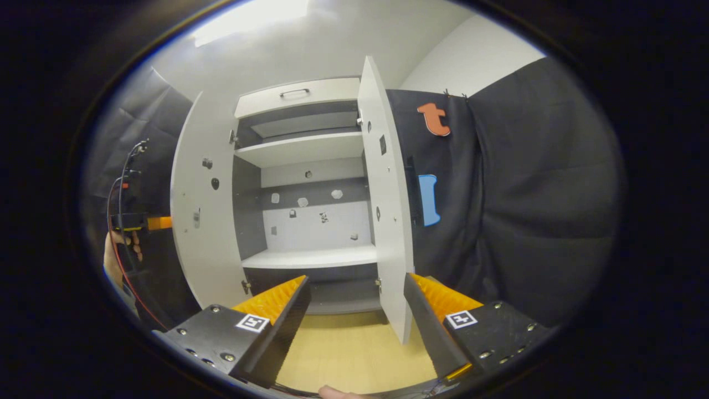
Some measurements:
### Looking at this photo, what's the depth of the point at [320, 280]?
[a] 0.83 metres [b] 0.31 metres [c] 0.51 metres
a

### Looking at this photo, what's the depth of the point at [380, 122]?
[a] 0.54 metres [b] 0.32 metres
b

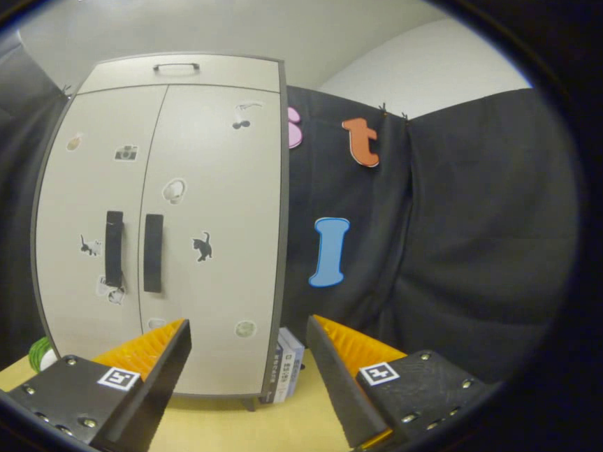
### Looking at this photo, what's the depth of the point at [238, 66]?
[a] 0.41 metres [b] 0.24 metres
a

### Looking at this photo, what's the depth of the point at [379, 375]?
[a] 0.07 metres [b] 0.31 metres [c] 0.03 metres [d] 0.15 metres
a

